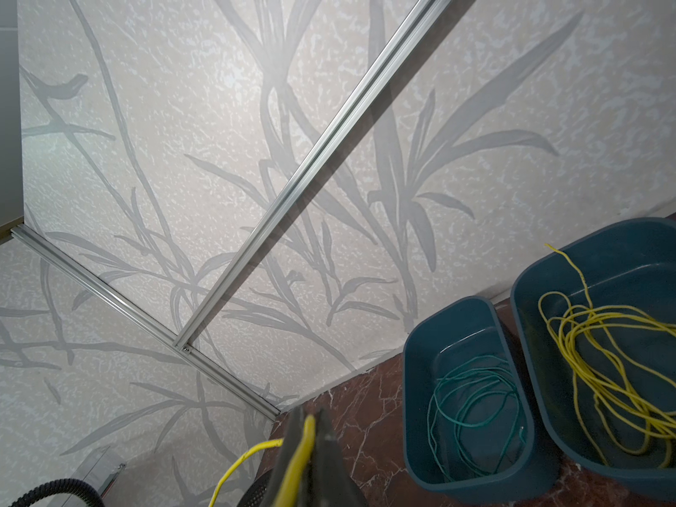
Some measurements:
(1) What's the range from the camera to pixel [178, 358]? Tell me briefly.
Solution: Pixel [178, 358] is at a depth of 0.855 meters.
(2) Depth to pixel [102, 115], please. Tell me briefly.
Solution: The range from the camera to pixel [102, 115] is 0.521 meters.
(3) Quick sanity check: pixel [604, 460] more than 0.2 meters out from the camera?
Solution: yes
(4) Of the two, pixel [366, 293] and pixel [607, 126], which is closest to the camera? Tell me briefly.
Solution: For pixel [366, 293] versus pixel [607, 126], closer to the camera is pixel [607, 126].
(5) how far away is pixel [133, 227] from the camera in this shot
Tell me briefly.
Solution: From the viewpoint of this photo, pixel [133, 227] is 0.662 meters away.
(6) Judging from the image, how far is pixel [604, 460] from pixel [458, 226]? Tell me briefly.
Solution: Straight-line distance, pixel [604, 460] to pixel [458, 226]: 0.315 meters.
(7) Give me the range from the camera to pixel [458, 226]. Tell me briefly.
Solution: Pixel [458, 226] lies at roughly 0.512 meters from the camera.
